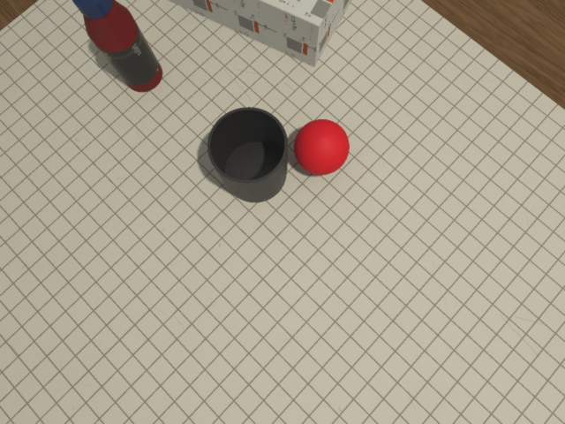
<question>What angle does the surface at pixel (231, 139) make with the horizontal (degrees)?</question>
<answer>89</answer>
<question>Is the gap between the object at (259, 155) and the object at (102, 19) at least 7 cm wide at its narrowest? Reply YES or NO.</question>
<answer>YES.</answer>
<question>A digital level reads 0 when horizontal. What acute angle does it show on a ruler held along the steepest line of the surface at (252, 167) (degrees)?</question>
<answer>0</answer>
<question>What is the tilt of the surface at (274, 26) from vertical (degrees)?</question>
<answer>0</answer>
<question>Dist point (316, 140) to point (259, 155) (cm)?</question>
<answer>8</answer>
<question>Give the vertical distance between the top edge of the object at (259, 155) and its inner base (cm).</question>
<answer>7</answer>
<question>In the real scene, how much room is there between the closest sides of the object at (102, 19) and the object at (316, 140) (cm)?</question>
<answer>18</answer>
